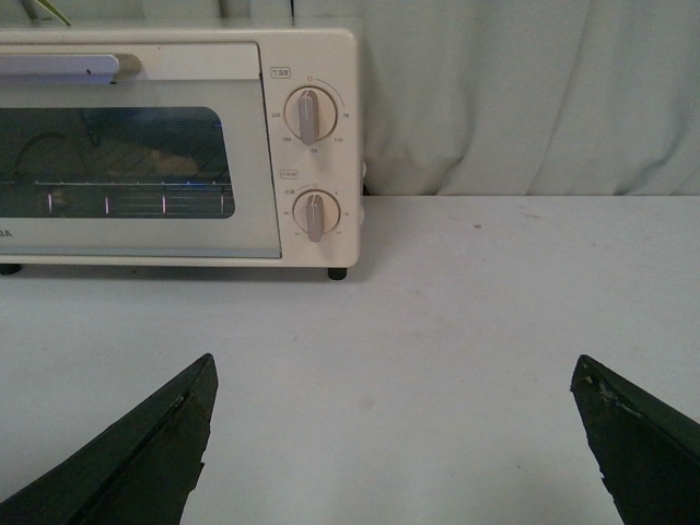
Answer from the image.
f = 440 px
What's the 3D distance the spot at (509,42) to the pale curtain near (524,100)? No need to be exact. ~0.06 m
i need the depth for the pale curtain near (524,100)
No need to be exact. ~0.47 m
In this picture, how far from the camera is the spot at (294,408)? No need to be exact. ~0.28 m
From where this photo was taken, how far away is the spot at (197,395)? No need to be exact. ~0.09 m
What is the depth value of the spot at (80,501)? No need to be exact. ~0.06 m
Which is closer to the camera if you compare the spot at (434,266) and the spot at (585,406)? the spot at (585,406)
